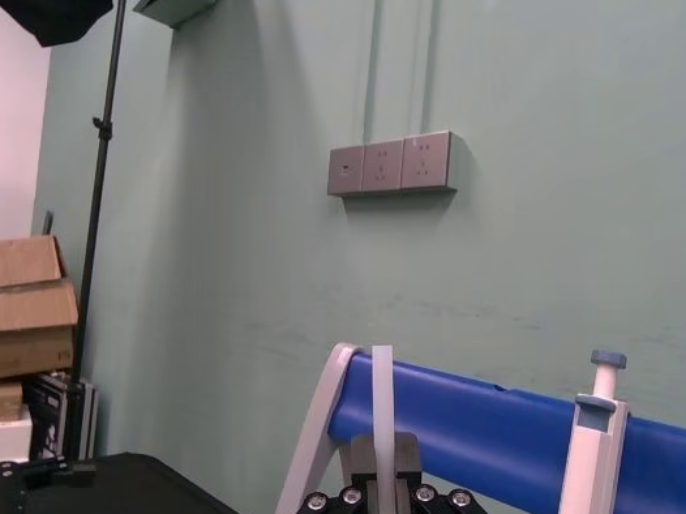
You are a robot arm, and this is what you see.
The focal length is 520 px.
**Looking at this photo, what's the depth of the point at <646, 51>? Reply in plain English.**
Depth: 64.3 cm.

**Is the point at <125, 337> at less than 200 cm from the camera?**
Yes

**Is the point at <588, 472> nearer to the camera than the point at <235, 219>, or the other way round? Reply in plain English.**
The point at <588, 472> is nearer.

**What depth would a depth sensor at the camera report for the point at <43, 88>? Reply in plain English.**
I'd say 247.0 cm.

